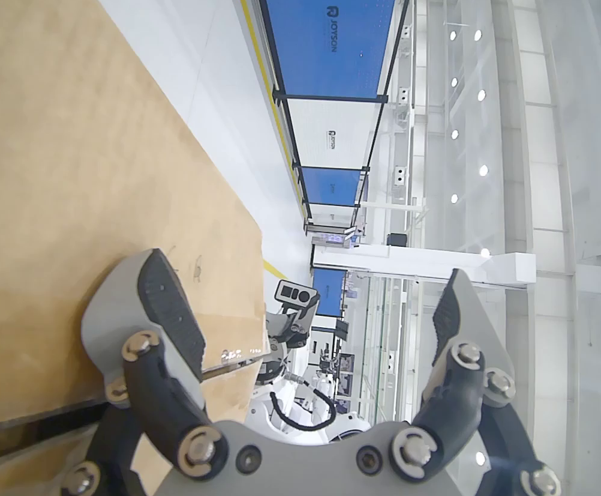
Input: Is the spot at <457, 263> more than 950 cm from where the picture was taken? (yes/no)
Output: no
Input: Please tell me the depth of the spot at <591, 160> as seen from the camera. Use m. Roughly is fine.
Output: ~4.33 m
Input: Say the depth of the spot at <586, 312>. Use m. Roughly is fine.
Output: ~4.50 m
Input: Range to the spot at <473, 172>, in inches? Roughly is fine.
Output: ~248 in
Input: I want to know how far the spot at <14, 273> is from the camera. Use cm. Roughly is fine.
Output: ~7 cm
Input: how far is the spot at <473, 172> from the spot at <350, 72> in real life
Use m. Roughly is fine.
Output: ~5.06 m
